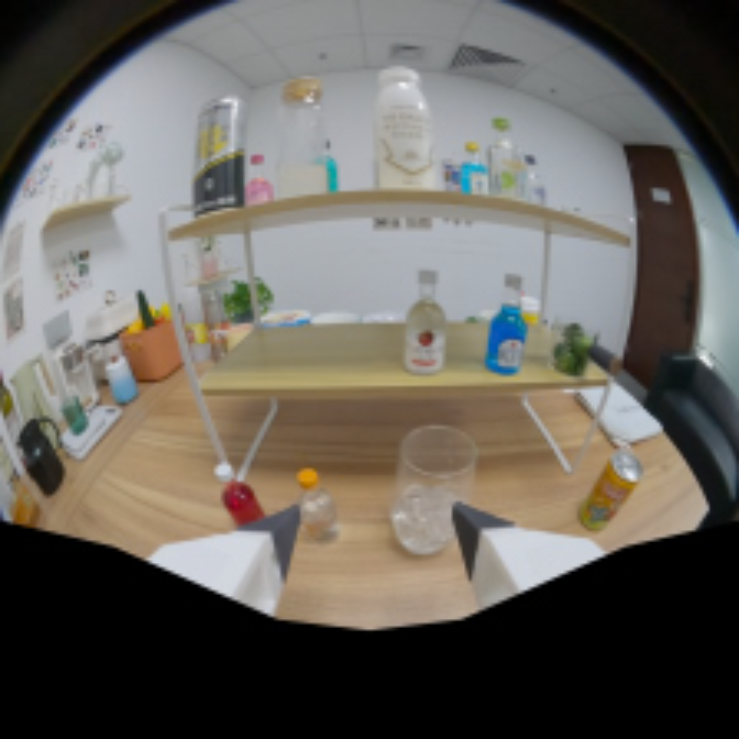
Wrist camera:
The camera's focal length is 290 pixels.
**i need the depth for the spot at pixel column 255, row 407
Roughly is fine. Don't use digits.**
fifty-two centimetres

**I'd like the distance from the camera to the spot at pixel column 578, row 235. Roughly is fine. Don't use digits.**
twenty-six centimetres

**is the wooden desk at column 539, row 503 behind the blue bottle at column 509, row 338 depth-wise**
yes

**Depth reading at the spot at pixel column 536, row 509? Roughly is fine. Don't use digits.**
twenty-eight centimetres

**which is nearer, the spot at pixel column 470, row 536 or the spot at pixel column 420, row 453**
the spot at pixel column 470, row 536

